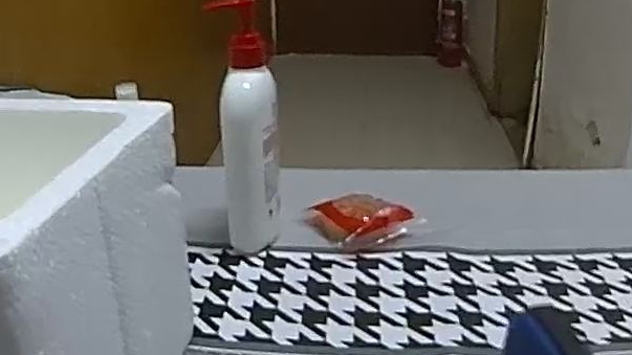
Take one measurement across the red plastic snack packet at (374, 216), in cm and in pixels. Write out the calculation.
True span ≈ 7.8 cm
Endpoints: (318, 229), (410, 209)
Span in the image = √((410 - 318)² + (229 - 209)²) = 94 px
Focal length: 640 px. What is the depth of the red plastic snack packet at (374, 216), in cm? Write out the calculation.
Depth = focal length · true span / span in the image = 640 · 7.8 / 94 = 53.1 cm
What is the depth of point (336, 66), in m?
3.820
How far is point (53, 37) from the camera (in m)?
1.617
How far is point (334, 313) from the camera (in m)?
0.430
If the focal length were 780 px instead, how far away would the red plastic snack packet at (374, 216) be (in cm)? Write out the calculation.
Depth = focal length · true span / span in the image = 780 · 7.8 / 94 = 64.7 cm
